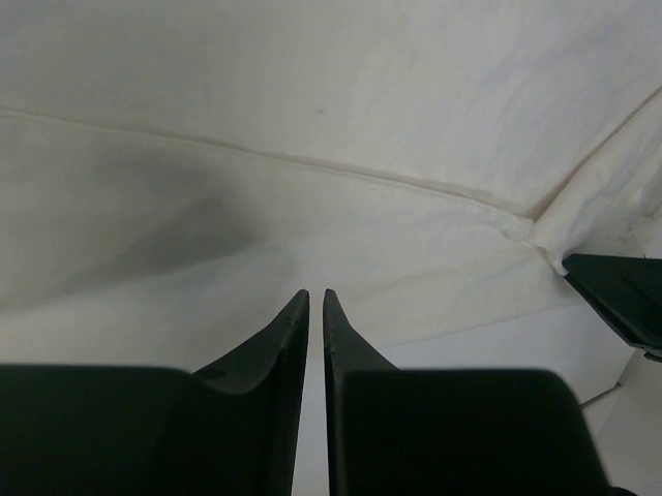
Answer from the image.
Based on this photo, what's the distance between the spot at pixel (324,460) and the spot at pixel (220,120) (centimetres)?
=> Going straight from the spot at pixel (324,460) to the spot at pixel (220,120) covers 22.1 cm.
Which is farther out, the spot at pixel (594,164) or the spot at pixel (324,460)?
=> Of the spot at pixel (594,164) and the spot at pixel (324,460), the one sitting further away is the spot at pixel (594,164).
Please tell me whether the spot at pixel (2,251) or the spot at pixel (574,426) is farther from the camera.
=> In this photo, of the spot at pixel (2,251) and the spot at pixel (574,426), the more distant one is the spot at pixel (2,251).
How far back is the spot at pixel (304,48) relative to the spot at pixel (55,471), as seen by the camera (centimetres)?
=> The range offset of the spot at pixel (304,48) beyond the spot at pixel (55,471) is 11.6 cm.
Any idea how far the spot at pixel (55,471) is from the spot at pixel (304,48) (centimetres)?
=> The distance of the spot at pixel (55,471) from the spot at pixel (304,48) is about 14.7 cm.
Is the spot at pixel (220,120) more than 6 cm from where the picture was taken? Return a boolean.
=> True
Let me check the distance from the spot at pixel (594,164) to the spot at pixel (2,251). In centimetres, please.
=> The spot at pixel (594,164) and the spot at pixel (2,251) sit about 35.7 cm from each other.
